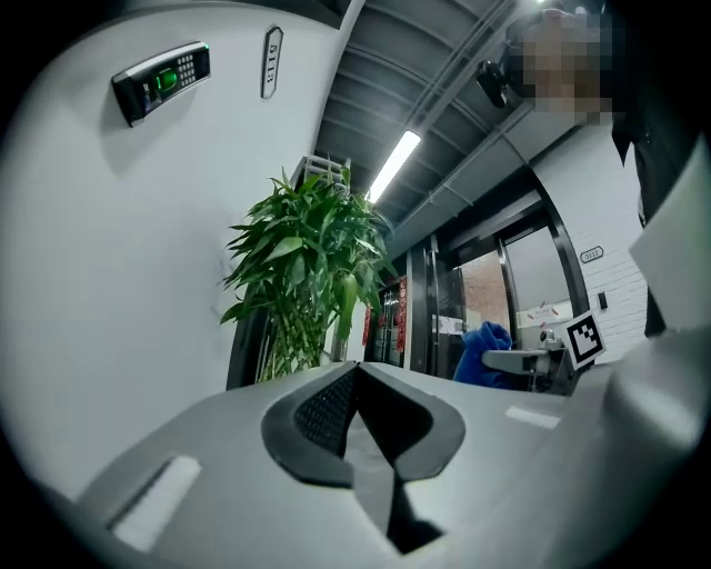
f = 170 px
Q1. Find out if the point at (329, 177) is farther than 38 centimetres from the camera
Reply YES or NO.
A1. YES.

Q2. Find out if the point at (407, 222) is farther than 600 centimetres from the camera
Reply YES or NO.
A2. NO.

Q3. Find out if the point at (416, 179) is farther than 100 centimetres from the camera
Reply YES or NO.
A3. YES.

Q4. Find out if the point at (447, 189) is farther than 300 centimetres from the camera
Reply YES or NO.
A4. NO.

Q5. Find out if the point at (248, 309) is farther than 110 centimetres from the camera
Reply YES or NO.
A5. NO.

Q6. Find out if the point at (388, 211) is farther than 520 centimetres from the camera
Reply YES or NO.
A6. NO.

